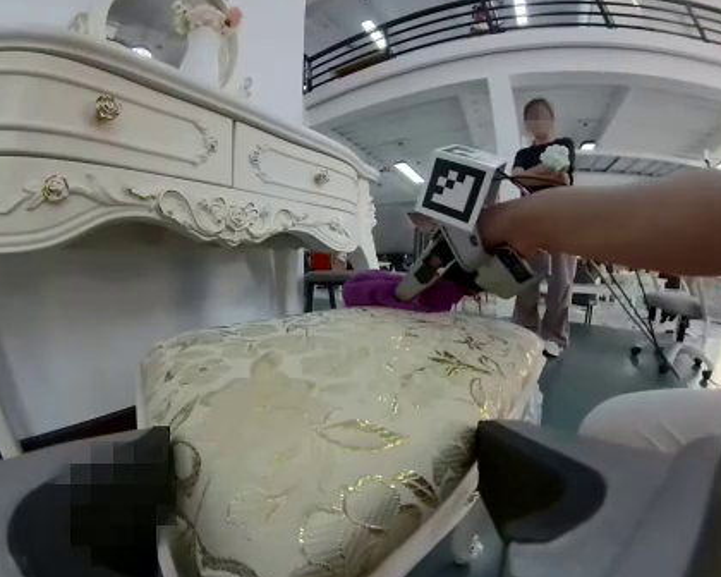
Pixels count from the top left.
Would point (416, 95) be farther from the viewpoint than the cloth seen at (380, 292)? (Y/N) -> Y
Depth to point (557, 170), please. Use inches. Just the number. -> 42.7
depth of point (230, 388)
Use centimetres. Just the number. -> 10.0
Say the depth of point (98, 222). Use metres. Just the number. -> 0.199
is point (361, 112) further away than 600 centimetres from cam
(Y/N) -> N
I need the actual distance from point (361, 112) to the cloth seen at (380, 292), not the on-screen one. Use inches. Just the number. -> 129.0
